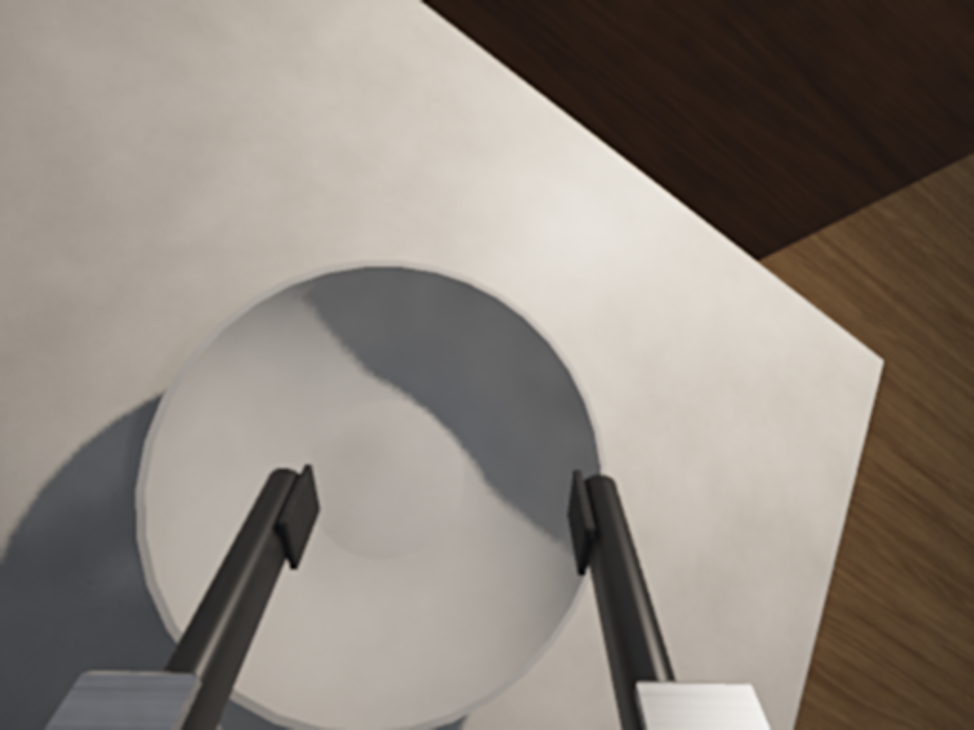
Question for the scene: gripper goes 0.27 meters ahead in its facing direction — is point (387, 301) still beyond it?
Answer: No.
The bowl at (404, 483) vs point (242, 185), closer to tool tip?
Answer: bowl at (404, 483)
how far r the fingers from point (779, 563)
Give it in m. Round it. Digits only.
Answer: 0.30
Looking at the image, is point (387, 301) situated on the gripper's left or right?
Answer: left
